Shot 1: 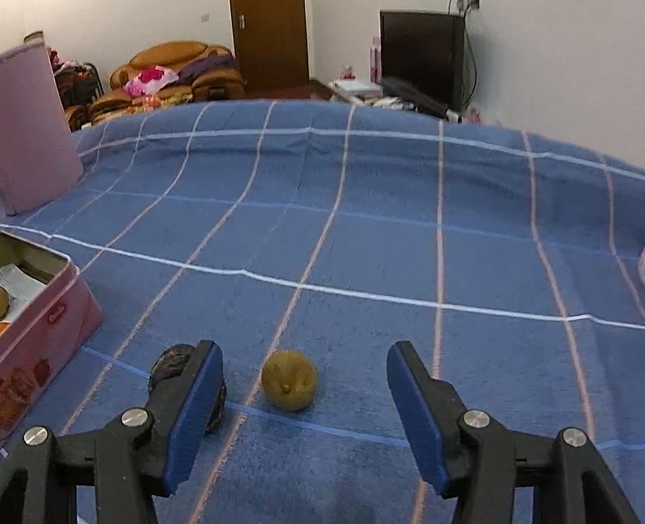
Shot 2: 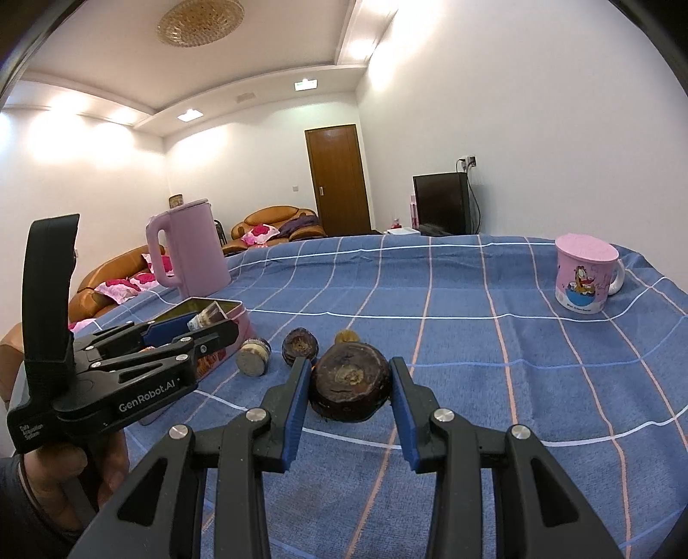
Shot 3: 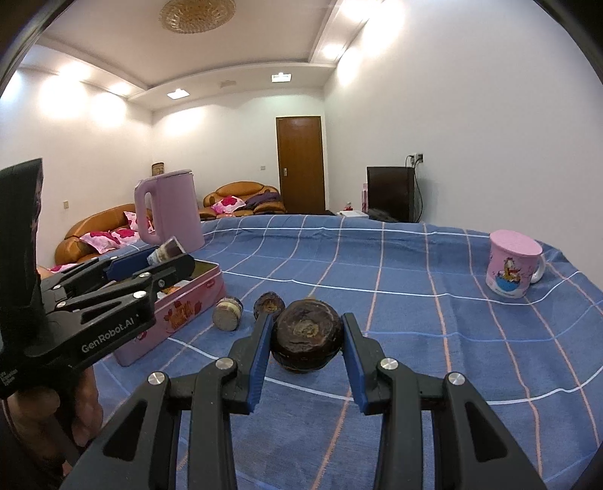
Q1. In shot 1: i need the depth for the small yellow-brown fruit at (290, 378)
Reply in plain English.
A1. The distance between the lens and the small yellow-brown fruit at (290, 378) is 0.154 meters.

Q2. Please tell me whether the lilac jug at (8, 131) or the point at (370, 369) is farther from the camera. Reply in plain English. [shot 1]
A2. Of the pair the lilac jug at (8, 131) and the point at (370, 369), the one farther out is the lilac jug at (8, 131).

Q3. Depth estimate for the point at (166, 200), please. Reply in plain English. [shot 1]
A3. The point at (166, 200) has a depth from the camera of 0.326 meters.

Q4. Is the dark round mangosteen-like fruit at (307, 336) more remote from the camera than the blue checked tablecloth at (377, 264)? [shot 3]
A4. No

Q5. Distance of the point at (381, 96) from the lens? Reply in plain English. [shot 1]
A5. The distance between the camera and the point at (381, 96) comes out to 1.857 meters.

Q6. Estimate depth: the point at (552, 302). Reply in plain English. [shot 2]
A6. The point at (552, 302) lies at roughly 0.285 meters from the camera.

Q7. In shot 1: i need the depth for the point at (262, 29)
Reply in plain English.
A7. Along the camera's viewing axis, the point at (262, 29) is 3.504 meters out.

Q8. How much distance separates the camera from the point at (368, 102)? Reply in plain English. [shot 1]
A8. The point at (368, 102) has a depth from the camera of 1.781 meters.

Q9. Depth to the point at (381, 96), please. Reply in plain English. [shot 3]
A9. The distance between the lens and the point at (381, 96) is 1.766 meters.

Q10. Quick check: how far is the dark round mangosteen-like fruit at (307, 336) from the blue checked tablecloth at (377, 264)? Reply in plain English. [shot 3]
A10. The direct distance between the dark round mangosteen-like fruit at (307, 336) and the blue checked tablecloth at (377, 264) works out to 0.334 meters.

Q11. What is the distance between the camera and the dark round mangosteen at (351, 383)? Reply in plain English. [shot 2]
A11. The range from the camera to the dark round mangosteen at (351, 383) is 0.102 meters.

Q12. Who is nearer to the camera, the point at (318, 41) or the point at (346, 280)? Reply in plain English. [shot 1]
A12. Comparing the point at (318, 41) with the point at (346, 280), the nearer to the camera is the point at (346, 280).

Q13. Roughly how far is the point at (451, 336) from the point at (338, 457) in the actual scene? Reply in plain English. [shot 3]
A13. Going straight from the point at (451, 336) to the point at (338, 457) covers 0.170 meters.

